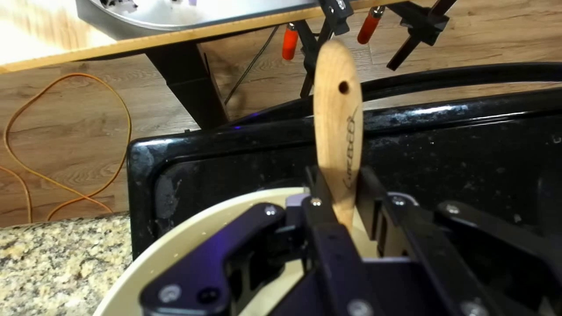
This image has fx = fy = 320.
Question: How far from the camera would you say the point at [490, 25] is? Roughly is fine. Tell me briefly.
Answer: Along the camera's viewing axis, the point at [490, 25] is 55 in out.

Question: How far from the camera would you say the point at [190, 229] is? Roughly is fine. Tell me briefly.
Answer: Along the camera's viewing axis, the point at [190, 229] is 7 in out.

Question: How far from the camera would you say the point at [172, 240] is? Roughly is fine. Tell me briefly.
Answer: Along the camera's viewing axis, the point at [172, 240] is 7 in out.

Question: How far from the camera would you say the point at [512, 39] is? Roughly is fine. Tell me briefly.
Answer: Along the camera's viewing axis, the point at [512, 39] is 55 in out.

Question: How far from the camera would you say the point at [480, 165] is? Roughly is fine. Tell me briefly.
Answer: Along the camera's viewing axis, the point at [480, 165] is 12 in out.

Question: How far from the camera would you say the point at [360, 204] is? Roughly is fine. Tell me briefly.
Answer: Along the camera's viewing axis, the point at [360, 204] is 6 in out.

